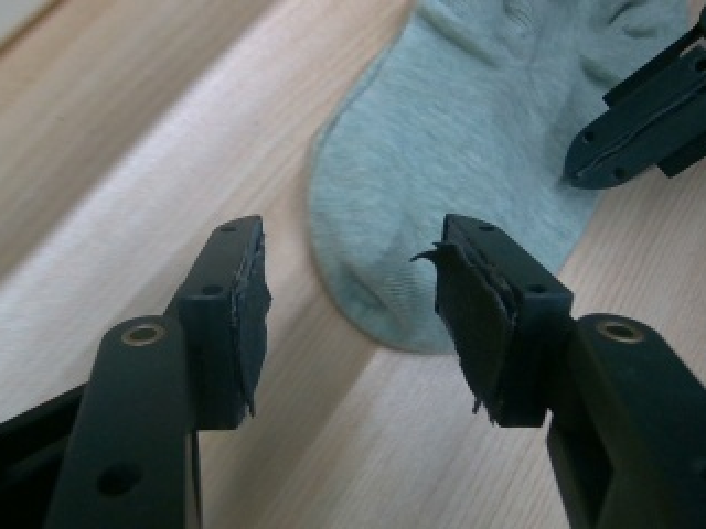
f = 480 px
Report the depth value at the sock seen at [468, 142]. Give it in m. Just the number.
0.136
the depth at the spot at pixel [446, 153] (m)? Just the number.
0.133
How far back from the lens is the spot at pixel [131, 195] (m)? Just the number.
0.119
